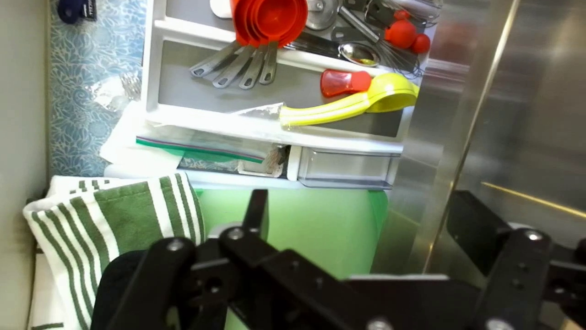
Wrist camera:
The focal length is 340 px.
* **the utensil tray at pixel x=197, y=119 distance from lens:** 445 mm.
* **pixel x=147, y=162 distance from lens:** 450 mm.
* **pixel x=194, y=125 distance from lens:** 434 mm.
* **pixel x=542, y=88 distance from lens:** 204 mm.
* **pixel x=307, y=180 distance from lens:** 531 mm.
